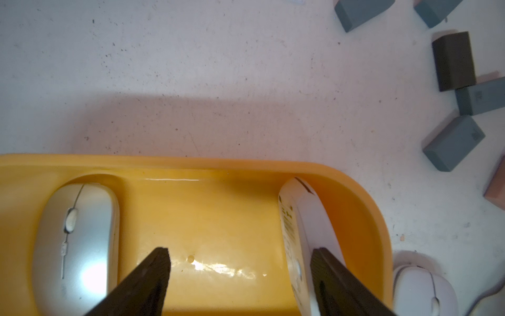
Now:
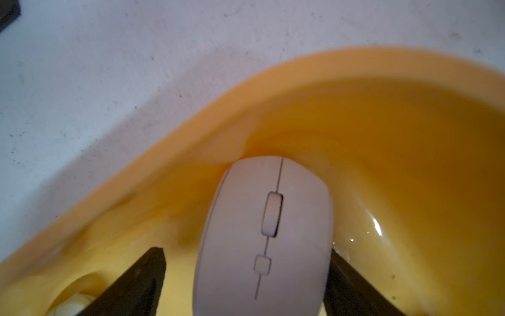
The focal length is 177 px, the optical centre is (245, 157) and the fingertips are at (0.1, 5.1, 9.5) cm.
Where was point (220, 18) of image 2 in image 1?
[296, 90]
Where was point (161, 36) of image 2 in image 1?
[259, 72]
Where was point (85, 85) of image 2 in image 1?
[192, 58]
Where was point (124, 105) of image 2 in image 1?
[211, 90]
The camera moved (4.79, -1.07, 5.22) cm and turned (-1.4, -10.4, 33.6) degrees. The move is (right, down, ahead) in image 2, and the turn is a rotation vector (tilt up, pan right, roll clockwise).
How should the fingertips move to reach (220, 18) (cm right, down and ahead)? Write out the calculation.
In image 1: (296, 90)
Lens distortion: small
Without the rotation = (296, 90) rotated by (1.4, 10.4, -33.6) degrees = (281, 54)
Disparity in x = 281 − 220 = 61 px
Pixels from centre = 281 − 245 = 36 px
Depth = (focal length × move right − pixels from centre × move ahead) / disparity = (177 × 4.79 − 36 × 5.22) / 61 = (847.83 − 187.92) / 61 = 659.91 / 61 = 10.8 cm
Right of the camera ≈ -1.5 cm
Down from the camera ≈ -7.9 cm
Offset = (right, down, depth) − fingertips = (-1.5, -7.9, 10.8) − (0.1, 5.1, 9.5) = (-1.6, -13.0, 1.3) cm
Would closing now pinch that exact spot? no
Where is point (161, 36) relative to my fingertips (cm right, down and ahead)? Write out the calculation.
In image 1: (259, 72)
Lens distortion: small
Without the rotation = (259, 72) rotated by (1.4, 10.4, -33.6) degrees = (238, 64)
Disparity in x = 238 − 161 = 77 px
Pixels from centre = 238 − 245 = -7 px
Depth = (focal length × move right − pixels from centre × move ahead) / disparity = (177 × 4.79 − (-7) × 5.22) / 77 = (847.83 − (-36.54)) / 77 = 884.37 / 77 = 11.5 cm
Right of the camera ≈ -5.5 cm
Down from the camera ≈ -7.3 cm
Offset = (right, down, depth) − fingertips = (-5.5, -7.3, 11.5) − (0.1, 5.1, 9.5) = (-5.6, -12.4, 2.0) cm
Would closing now pinch that exact spot? no
